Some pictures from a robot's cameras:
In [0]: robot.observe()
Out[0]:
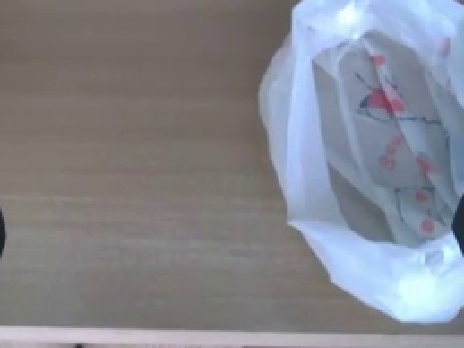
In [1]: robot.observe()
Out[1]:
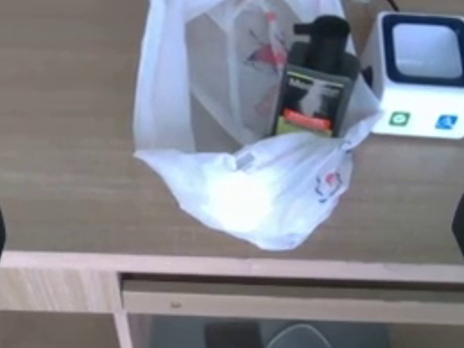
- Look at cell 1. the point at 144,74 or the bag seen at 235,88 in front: The point at 144,74.
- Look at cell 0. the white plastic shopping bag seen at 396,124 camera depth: 60.3 cm.
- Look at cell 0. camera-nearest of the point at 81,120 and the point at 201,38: The point at 81,120.
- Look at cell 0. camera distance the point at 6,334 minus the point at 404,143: -15.3 cm.
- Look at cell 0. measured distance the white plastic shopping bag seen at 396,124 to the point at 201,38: 23.1 cm.
